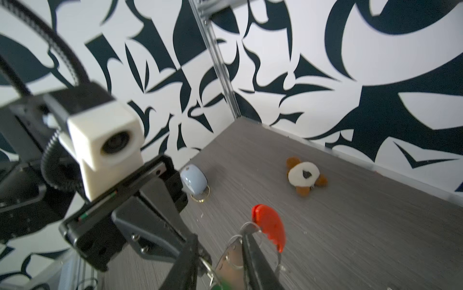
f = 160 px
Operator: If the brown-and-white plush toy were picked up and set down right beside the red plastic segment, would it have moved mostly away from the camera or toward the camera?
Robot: Toward the camera.
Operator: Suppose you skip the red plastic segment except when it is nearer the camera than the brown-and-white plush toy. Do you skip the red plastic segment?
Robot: No.
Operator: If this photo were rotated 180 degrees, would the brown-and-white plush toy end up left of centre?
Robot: Yes.
